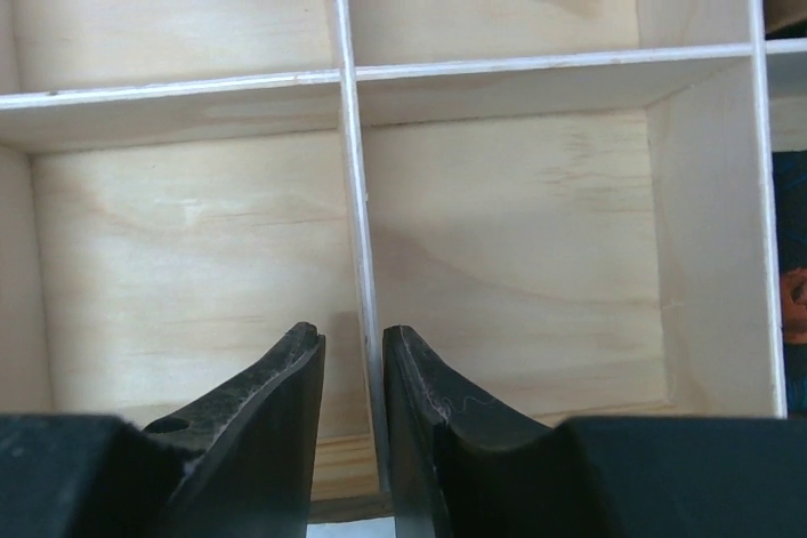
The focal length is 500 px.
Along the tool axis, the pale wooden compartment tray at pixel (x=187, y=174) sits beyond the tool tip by 0.053 m.
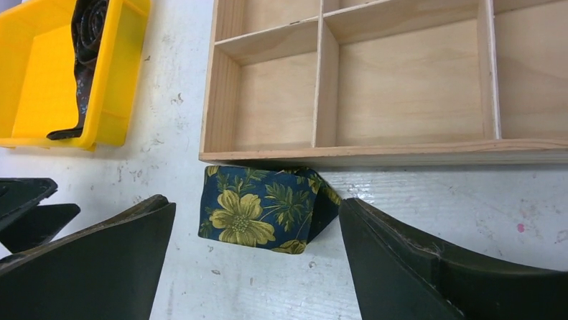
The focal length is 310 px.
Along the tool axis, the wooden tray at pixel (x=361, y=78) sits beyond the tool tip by 0.147 m.
